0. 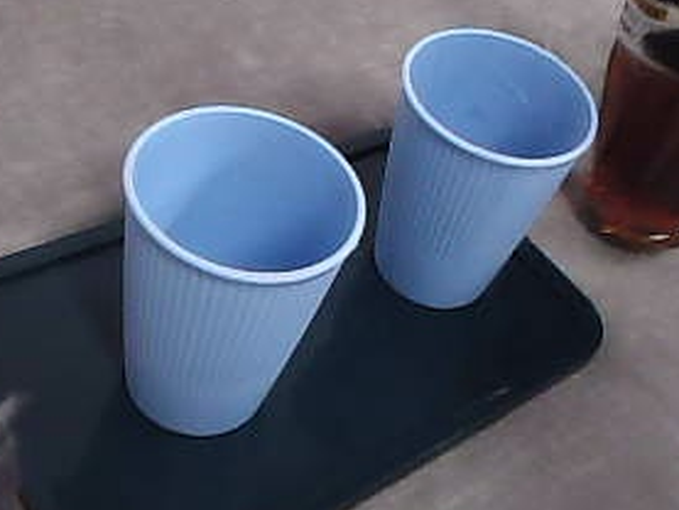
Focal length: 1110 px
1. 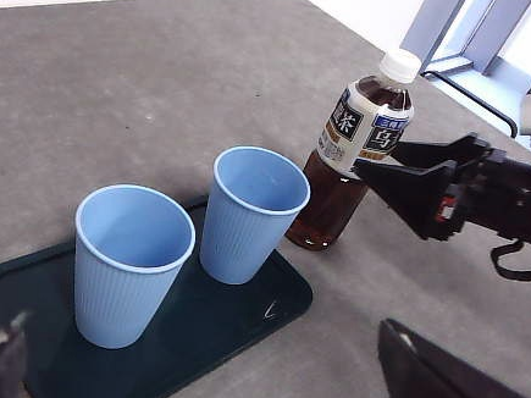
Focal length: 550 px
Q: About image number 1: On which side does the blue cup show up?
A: left
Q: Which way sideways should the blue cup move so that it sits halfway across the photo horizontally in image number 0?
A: left
